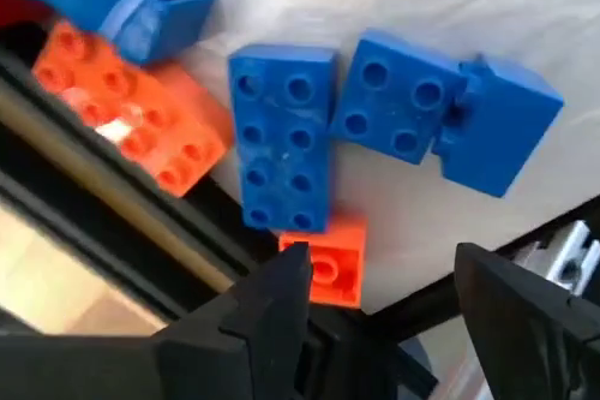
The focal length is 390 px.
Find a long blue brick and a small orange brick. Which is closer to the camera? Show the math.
Long blue brick: at (285, 135), depth ≈ 12.2 cm
Small orange brick: at (335, 267), depth ≈ 14.5 cm
Comparison: 12.2 < 14.5
Closer: long blue brick
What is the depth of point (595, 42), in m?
0.117
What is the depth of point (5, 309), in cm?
24.7
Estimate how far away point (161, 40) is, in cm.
10.9
